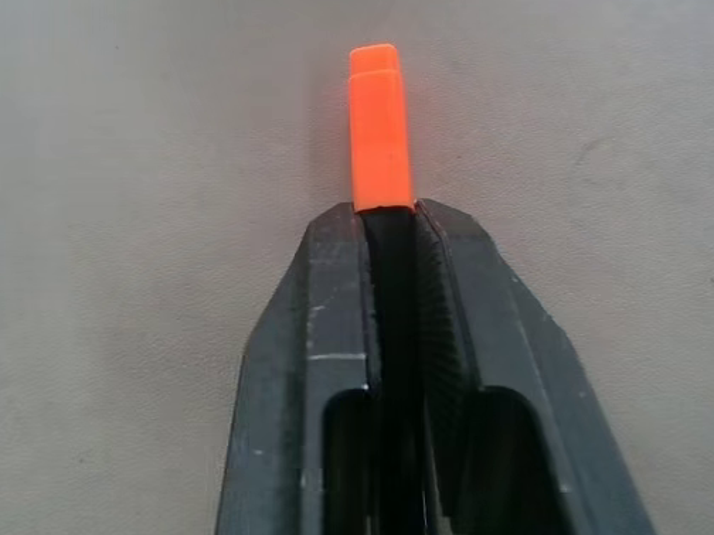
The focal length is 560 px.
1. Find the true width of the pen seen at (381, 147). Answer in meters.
roughly 0.010 m
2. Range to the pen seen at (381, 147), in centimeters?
roughly 9.6 cm
